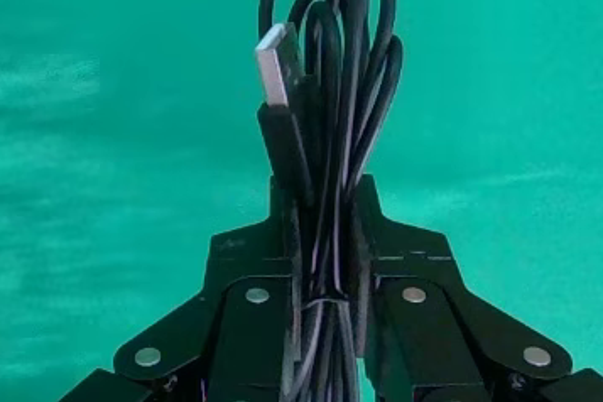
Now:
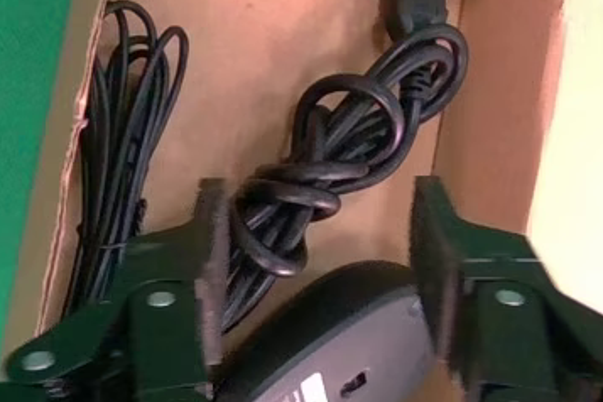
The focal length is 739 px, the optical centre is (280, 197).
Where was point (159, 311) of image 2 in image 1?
on the gripper
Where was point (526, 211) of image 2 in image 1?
out of view
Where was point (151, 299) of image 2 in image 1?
on the gripper
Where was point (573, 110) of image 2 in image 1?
out of view
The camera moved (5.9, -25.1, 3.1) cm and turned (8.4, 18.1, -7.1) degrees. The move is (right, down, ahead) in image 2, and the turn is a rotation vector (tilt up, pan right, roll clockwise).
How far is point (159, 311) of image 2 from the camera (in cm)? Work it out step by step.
Match in image 1: it moves with the camera, so can't triangulate
Depth ≈ 11.5 cm
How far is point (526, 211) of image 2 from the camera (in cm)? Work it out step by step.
Match in image 1: out of view, so can't triangulate
Depth ≈ 28.9 cm
